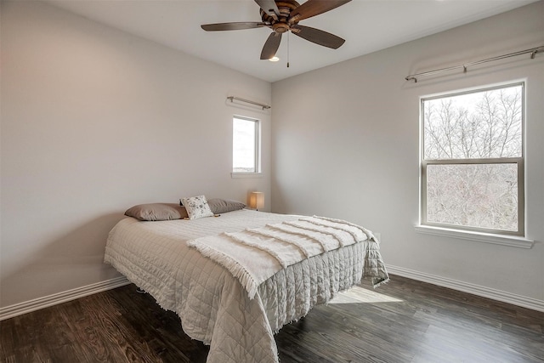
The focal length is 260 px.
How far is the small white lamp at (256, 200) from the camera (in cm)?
412.1
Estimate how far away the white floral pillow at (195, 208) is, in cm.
307.4
